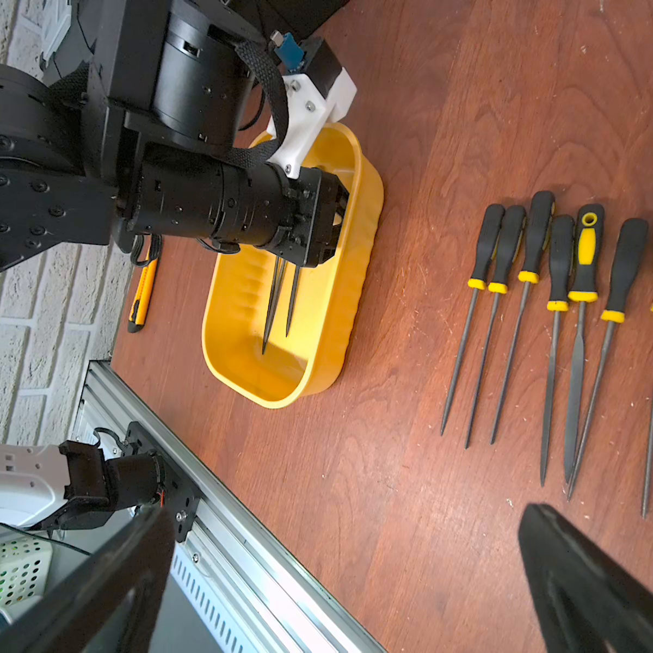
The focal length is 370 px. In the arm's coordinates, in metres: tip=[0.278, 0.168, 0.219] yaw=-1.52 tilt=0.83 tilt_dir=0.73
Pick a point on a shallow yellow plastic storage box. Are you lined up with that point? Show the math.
Shallow yellow plastic storage box: at (254, 377)
Spot straight below the gripper: (514, 434)
Gap right in the picture ≈ -0.241 m
Gap up in the picture ≈ 0.036 m
Picture right, in the arm's axes = (cos(yaw), sin(yaw)) = (cos(-1.52), sin(-1.52)) = (0.051, -0.999)
Picture up, in the arm's axes = (-sin(yaw), cos(yaw)) = (0.999, 0.051)
Move = gap right × picture right + gap up × picture up = -0.241 × (0.051, -0.999) + 0.036 × (0.999, 0.051) = (0.024, 0.243) m
Goal = tip + move = (0.278, 0.168) + (0.024, 0.243) = (0.302, 0.411) m
Length of the move = √(0.024² + 0.243²) = 0.244 m
Lined up (within 0.02 m)? 0.244 ≥ 0.02, so no
